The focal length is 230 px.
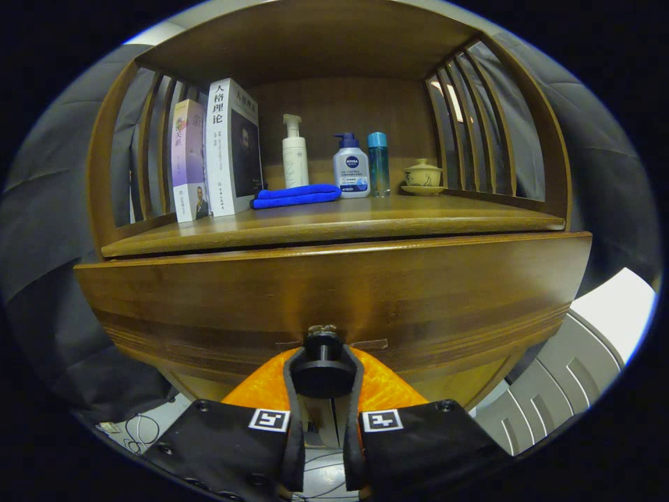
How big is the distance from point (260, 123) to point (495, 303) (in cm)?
55.2

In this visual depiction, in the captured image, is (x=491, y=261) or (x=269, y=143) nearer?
(x=491, y=261)

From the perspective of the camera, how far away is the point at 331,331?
13.9 centimetres

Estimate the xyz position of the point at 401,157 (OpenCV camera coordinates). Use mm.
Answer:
(150, -239, 456)

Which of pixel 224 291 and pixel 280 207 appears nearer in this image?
pixel 224 291

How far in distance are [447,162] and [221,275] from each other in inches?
19.49

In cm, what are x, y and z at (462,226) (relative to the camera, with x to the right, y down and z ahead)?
(9.0, -2.0, 14.3)

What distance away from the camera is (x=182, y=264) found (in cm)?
12.7

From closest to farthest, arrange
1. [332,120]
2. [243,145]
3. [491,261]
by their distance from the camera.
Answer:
[491,261] → [243,145] → [332,120]

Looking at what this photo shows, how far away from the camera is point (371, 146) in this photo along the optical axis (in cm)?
36.8

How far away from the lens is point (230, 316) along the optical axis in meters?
0.138

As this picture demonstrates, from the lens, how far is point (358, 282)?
0.426 ft

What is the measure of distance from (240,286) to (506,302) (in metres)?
0.195

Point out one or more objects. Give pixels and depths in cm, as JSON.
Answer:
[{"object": "blue pump", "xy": [351, 169], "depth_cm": 36.5}, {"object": "folded blue cloth", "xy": [296, 196], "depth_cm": 32.8}, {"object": "slim white pump bottle", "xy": [295, 153], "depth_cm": 36.3}, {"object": "saucer", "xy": [423, 191], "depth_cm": 38.6}, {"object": "thin teal bottle", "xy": [378, 164], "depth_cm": 37.5}, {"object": "round dark knob", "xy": [323, 366], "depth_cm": 10.4}]

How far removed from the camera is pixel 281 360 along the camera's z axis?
0.114 metres

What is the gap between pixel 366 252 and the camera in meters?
0.125

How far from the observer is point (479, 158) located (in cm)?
30.7

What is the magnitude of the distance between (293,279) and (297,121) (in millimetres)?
378
